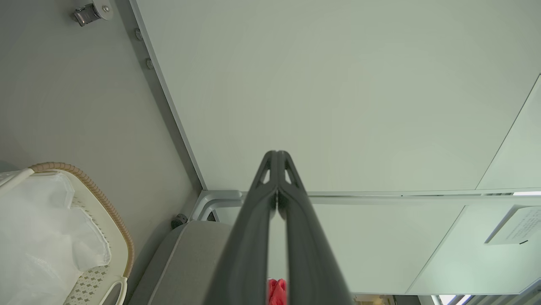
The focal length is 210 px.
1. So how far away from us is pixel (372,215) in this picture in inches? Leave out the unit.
37.2
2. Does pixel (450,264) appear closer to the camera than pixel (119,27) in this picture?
no
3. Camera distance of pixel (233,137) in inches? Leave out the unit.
30.2
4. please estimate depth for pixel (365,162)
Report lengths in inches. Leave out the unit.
30.6
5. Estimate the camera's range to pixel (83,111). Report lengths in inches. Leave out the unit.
18.7
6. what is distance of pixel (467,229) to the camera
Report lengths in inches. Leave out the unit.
36.4
